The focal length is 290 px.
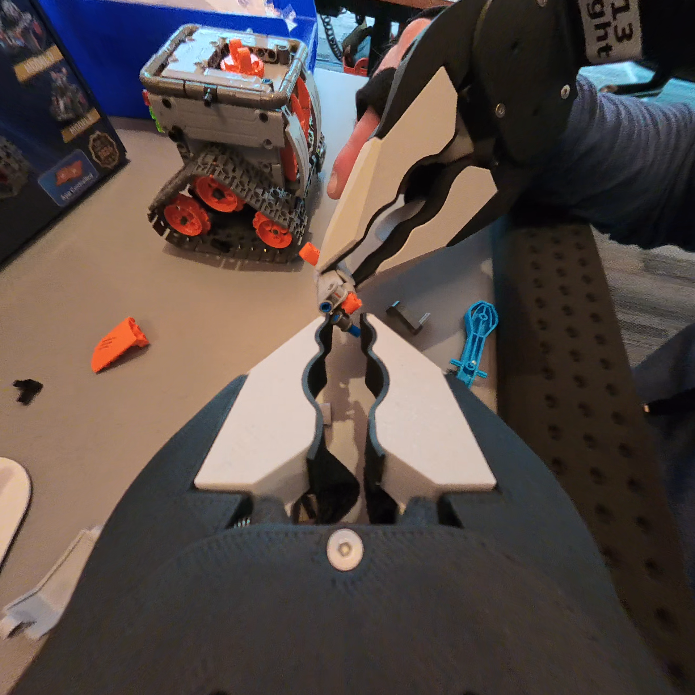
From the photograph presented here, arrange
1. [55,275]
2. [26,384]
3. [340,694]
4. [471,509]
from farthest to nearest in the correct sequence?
1. [55,275]
2. [26,384]
3. [471,509]
4. [340,694]

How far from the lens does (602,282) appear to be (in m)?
0.262

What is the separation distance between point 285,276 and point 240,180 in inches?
3.15

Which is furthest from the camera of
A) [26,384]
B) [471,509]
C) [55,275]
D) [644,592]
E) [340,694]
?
[55,275]

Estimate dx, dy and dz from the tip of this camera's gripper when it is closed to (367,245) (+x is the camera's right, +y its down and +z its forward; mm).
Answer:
(19, -86, 137)

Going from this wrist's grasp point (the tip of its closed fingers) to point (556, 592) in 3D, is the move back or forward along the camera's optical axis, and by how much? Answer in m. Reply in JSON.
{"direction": "back", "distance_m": 0.107}

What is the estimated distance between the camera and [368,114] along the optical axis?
0.157 m

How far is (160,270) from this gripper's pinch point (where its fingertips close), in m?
0.204

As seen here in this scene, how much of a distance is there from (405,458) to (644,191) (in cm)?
35.9

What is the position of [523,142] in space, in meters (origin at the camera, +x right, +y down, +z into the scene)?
(0.091, -0.106, 0.150)

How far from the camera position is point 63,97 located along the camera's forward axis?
250 mm

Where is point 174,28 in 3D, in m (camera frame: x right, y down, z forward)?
(-0.166, -0.306, 0.280)

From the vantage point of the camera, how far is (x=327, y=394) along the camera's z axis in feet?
0.711

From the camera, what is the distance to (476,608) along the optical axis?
4.3 cm

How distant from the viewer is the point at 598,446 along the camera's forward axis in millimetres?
191

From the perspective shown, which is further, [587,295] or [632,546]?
[587,295]

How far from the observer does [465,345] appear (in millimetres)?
232

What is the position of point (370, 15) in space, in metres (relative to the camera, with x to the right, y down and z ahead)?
(0.089, -1.312, 1.153)

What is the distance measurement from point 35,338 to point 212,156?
19.1 centimetres

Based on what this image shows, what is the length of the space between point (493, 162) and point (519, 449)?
0.153 meters

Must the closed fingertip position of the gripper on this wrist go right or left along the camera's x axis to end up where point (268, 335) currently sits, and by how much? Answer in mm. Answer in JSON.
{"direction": "left", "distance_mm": 64}

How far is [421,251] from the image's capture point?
15.7 centimetres

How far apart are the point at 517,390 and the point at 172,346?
0.260 m

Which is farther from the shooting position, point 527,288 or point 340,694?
point 527,288

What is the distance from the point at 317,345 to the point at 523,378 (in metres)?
0.177

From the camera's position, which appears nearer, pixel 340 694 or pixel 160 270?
pixel 340 694

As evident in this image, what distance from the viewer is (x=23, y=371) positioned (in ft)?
0.683
